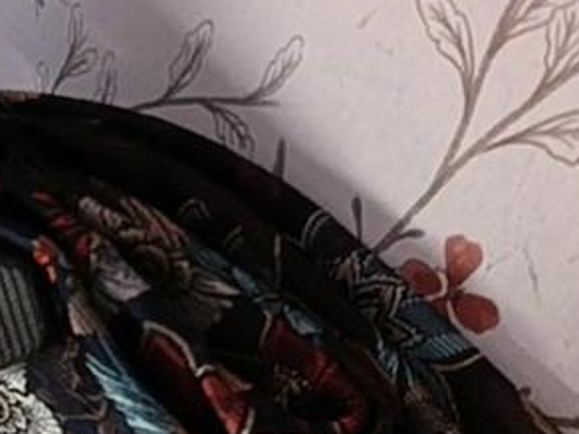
Question: Camera distance of the point at (175, 50), in centimeters?
Answer: About 11.6 cm

Question: What distance is the point at (211, 236) from the camera at, in centimeters?
Answer: About 9.5 cm

Question: Please tell me whether the point at (119, 387) or the point at (32, 104) is farther from the camera.
Answer: The point at (32, 104)

Question: I need the actual distance from the point at (119, 387) to the point at (175, 50), not the on-screen one. (in centimeters)
Answer: About 6.4 cm

Question: Estimate the distance from the camera to the point at (258, 226). (in centimeters)
Answer: About 9.5 cm

Question: From the point at (516, 193), how far is the point at (508, 2), in centimeters?
Answer: About 2.4 cm

